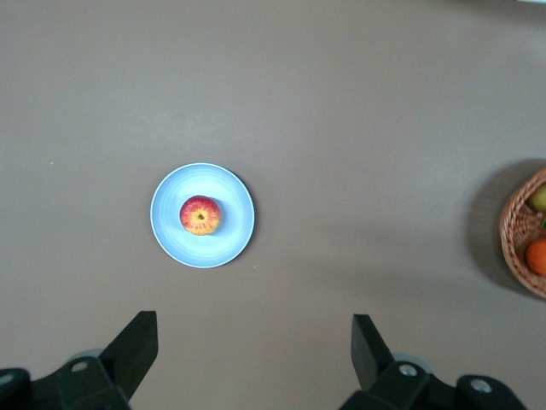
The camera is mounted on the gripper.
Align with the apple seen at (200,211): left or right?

Left, no doubt.

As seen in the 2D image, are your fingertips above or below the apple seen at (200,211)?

In the 2D image, the fingertips are below the apple seen at (200,211).

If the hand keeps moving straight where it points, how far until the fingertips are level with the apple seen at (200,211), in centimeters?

Approximately 41.2 cm.

